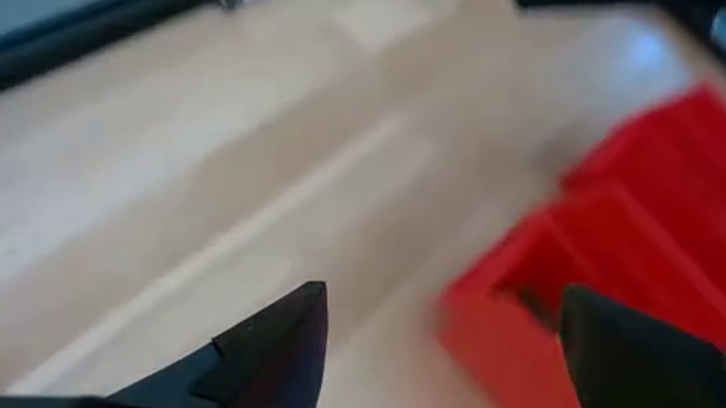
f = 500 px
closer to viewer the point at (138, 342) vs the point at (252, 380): The point at (252, 380)
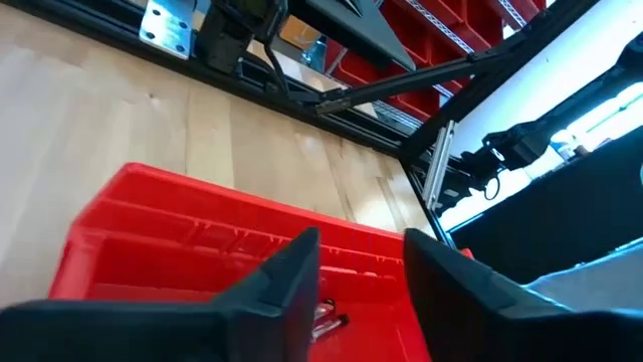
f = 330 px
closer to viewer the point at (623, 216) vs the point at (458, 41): The point at (623, 216)
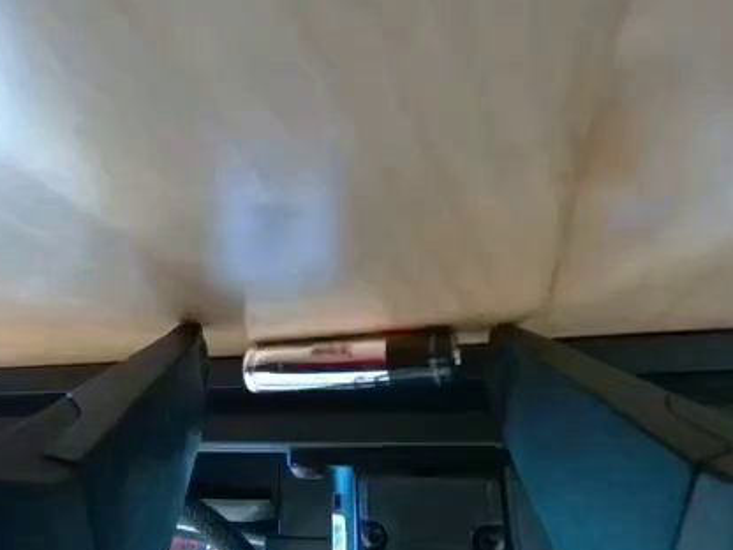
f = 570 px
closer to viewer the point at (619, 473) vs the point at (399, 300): The point at (619, 473)
